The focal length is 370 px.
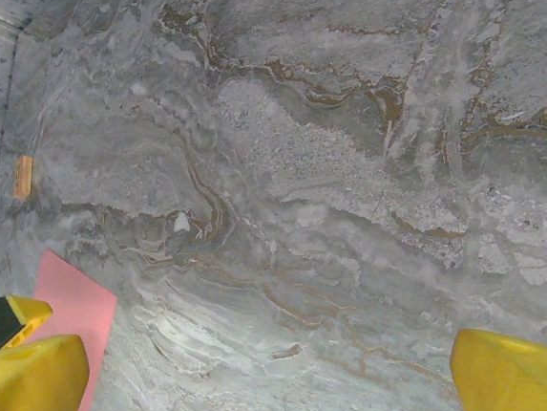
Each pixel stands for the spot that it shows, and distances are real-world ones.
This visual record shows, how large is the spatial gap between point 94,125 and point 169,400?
0.34 metres

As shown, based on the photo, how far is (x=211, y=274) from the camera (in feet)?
0.98

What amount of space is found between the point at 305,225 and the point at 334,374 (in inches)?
3.73

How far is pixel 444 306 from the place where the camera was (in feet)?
0.64

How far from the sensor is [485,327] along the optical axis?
182mm

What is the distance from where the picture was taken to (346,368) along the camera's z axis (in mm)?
220

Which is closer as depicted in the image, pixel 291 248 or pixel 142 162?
pixel 291 248

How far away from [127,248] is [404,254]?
0.28 metres

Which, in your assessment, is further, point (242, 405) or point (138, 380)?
point (138, 380)

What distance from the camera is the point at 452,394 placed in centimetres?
18.5

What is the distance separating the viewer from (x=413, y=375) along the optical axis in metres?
0.20

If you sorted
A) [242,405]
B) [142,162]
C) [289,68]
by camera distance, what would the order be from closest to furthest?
[242,405]
[289,68]
[142,162]

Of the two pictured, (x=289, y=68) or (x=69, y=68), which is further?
(x=69, y=68)

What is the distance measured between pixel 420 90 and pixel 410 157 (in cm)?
4.0

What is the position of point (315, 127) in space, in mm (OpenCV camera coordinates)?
(29, -54, 261)

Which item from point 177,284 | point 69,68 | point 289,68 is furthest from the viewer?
point 69,68

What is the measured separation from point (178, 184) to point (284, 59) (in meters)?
0.14

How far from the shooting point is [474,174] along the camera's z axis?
19.6cm

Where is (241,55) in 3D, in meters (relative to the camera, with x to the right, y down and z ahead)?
(-0.027, -0.127, 0.318)

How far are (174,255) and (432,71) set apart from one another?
0.25 metres

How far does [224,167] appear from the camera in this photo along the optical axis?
0.31m

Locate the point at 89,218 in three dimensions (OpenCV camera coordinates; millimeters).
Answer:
(-218, 15, 434)

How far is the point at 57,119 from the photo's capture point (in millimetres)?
535
